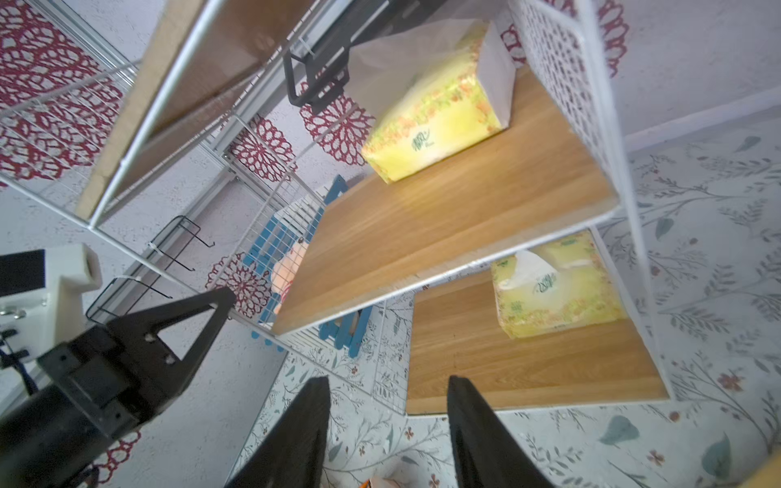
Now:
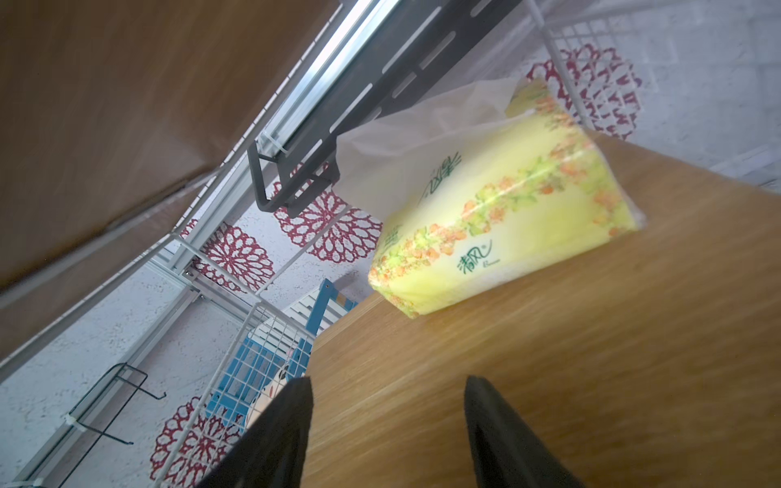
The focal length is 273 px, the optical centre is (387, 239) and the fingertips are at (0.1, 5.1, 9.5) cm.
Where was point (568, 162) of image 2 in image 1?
[464, 83]
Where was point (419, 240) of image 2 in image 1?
[391, 126]
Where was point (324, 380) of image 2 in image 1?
[330, 226]
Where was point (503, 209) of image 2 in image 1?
[434, 109]
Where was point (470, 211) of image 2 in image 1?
[417, 108]
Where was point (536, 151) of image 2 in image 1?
[454, 74]
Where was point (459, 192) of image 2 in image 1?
[414, 96]
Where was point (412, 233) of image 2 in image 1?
[387, 121]
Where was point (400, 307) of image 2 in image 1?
[380, 174]
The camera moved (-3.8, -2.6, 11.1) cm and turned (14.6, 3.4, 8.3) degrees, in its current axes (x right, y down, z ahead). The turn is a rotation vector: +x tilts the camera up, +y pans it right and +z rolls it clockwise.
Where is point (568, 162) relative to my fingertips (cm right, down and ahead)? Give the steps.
Same point in image 1: (464, 83)
Lens distortion: small
With the camera's turn undone = (464, 83) rotated by (-14.6, -3.4, -8.3) degrees = (424, 159)
Parallax in x = 424 - 568 = -144 px
Pixels from centre = 424 - 387 = 37 px
Depth = (focal length · move right - pixels from centre · move ahead) / parallax = (273 · (-3.8) - 37 · 11.1) / (-144) = (-1037.4 - 410.7) / (-144) = -1448.1 / (-144) = 10.1 cm
Right of the camera = (x - centre x) · depth / focal length = (568 - 387) · 10.1 / 273 = 6.7 cm
Down from the camera = (y - centre y) · depth / focal length = (162 - 239) · 10.1 / 273 = -2.8 cm
Offset = (right, down, depth) - fingertips = (6.7, -2.8, 10.1) - (0.1, 5.1, 9.5) = (6.6, -7.9, 0.6) cm
Between the fingers? no
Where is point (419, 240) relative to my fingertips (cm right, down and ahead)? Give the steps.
Same point in image 1: (391, 126)
Lens distortion: small
With the camera's turn undone = (391, 126) rotated by (-14.6, -3.4, -8.3) degrees = (365, 203)
Parallax in x = 365 - 419 = -54 px
Pixels from centre = 365 - 387 = -22 px
Depth = (focal length · move right - pixels from centre · move ahead) / parallax = (273 · (-3.8) - (-22) · 11.1) / (-54) = (-1037.4 - (-244.2)) / (-54) = -793.2 / (-54) = 14.7 cm
Right of the camera = (x - centre x) · depth / focal length = (419 - 387) · 14.7 / 273 = 1.7 cm
Down from the camera = (y - centre y) · depth / focal length = (240 - 239) · 14.7 / 273 = 0.1 cm
Offset = (right, down, depth) - fingertips = (1.7, 0.1, 14.7) - (0.1, 5.1, 9.5) = (1.6, -5.0, 5.2) cm
Between the fingers? no
